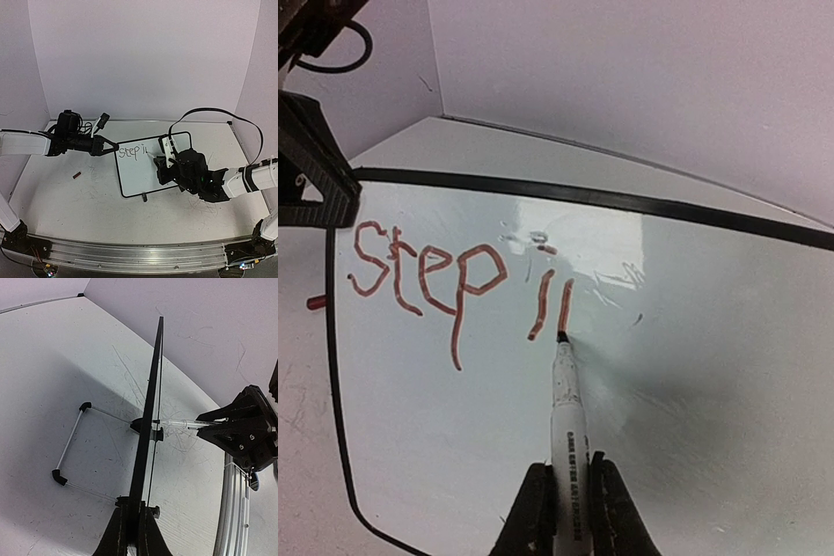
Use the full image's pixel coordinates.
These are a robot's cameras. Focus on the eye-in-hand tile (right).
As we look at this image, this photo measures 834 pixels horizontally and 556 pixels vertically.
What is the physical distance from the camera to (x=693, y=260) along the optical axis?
0.12 meters

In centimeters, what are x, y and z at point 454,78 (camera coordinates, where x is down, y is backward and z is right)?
(-39.2, -70.1, -20.1)

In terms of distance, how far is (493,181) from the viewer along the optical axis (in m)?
0.13

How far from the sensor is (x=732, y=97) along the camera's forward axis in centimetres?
44.7

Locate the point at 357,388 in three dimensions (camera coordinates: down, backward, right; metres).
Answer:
(0.052, -0.167, -0.093)

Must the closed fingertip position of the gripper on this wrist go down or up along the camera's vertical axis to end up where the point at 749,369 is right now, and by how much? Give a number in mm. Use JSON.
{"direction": "up", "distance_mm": 19}

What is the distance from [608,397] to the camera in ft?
0.45

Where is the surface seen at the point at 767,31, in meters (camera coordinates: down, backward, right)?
(-0.293, -0.362, 0.247)

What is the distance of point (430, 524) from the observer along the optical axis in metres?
0.18

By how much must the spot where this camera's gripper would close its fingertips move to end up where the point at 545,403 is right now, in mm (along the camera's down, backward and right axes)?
(-4, -51, -9)

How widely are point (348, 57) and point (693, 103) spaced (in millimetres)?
556

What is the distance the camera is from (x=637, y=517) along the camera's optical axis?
6.5 cm

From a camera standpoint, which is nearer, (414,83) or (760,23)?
(760,23)

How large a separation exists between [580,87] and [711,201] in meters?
0.28

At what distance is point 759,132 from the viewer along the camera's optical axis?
0.45 metres

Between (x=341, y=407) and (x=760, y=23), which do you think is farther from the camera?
(x=760, y=23)

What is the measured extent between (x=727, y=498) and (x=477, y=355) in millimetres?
118

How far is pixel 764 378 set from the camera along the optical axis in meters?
0.12

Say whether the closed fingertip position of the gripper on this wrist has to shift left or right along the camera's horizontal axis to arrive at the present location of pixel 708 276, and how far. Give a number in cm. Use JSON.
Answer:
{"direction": "right", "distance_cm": 4.3}

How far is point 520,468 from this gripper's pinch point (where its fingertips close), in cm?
7.0

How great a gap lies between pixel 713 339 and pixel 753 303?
18 mm

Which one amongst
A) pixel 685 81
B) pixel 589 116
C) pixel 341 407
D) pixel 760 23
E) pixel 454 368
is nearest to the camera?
pixel 454 368

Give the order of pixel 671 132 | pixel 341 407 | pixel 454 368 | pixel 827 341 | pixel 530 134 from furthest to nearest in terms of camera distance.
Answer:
pixel 530 134 > pixel 671 132 > pixel 341 407 > pixel 454 368 > pixel 827 341

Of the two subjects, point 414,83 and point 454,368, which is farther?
point 414,83

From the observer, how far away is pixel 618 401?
0.14 metres

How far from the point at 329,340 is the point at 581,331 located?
119mm

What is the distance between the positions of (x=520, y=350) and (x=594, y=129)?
1.769ft
